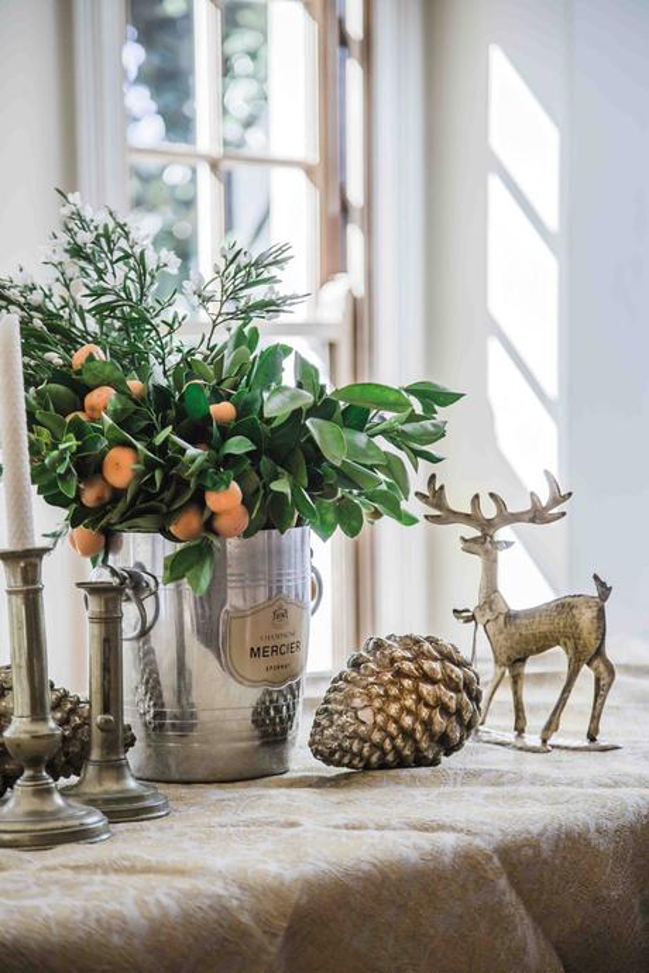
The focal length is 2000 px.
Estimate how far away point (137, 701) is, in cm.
163.2
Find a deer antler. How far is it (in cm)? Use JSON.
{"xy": [500, 508], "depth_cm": 179.5}
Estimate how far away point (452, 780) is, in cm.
161.1
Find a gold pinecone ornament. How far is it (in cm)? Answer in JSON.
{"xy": [397, 705], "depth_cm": 162.2}
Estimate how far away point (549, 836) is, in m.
1.465
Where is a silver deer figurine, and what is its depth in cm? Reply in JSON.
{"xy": [538, 621], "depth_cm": 176.3}
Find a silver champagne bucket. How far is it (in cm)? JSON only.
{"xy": [215, 657], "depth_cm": 160.6}
